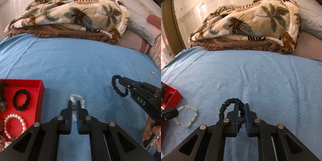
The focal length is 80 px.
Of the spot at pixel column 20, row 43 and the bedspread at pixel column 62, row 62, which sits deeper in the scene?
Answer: The spot at pixel column 20, row 43
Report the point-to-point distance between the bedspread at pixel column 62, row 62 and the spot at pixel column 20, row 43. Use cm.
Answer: 31.7 cm
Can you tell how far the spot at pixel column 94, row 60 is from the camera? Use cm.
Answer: 27.5 cm
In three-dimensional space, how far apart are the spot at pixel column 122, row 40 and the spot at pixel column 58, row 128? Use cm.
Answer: 59.7 cm
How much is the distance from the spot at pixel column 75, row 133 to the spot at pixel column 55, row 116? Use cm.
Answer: 5.5 cm
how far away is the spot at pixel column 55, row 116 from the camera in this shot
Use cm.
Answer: 14.3 cm
